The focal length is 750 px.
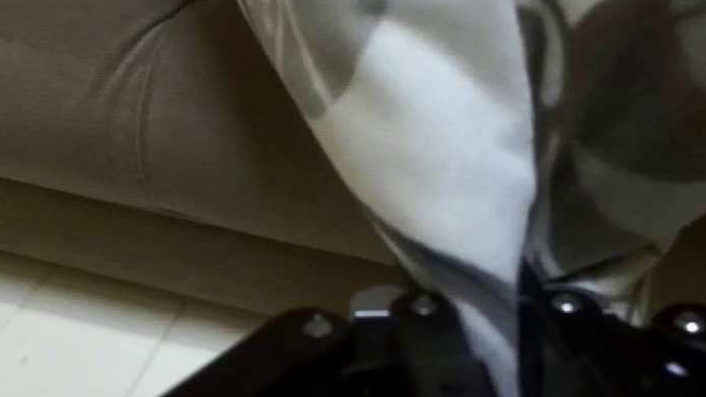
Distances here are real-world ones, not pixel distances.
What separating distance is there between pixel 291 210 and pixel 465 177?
18.9 cm

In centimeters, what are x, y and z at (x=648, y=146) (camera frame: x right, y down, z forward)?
(5.3, -0.9, 13.8)

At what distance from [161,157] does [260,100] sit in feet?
0.165

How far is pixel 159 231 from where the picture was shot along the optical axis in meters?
0.356

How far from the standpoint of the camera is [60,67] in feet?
1.016

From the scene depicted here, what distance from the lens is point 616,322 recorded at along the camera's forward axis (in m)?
0.125

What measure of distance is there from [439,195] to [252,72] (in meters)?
0.183

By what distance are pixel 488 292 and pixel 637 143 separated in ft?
0.128

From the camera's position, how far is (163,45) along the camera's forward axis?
30.7 cm

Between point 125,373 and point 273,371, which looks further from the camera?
point 125,373

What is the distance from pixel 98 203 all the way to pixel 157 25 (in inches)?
3.71

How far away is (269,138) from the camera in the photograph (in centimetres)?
29.6

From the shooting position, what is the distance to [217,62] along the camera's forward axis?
0.301 metres

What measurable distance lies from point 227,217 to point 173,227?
0.138 feet

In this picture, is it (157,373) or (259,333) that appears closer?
(259,333)

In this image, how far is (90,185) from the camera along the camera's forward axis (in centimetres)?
32.4

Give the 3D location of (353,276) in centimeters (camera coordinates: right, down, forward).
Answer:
(0.0, 3.5, 33.9)

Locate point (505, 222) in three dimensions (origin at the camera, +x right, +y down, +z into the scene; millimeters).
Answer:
(26, 4, 129)

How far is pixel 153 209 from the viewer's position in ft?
1.089

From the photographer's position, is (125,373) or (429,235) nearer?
(429,235)

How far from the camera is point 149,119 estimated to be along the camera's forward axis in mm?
306
